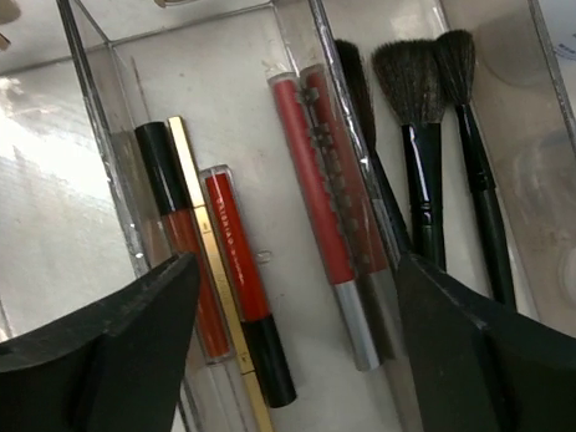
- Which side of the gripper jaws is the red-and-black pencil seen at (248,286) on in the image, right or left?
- left
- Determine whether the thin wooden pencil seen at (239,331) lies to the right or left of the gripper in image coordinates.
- left
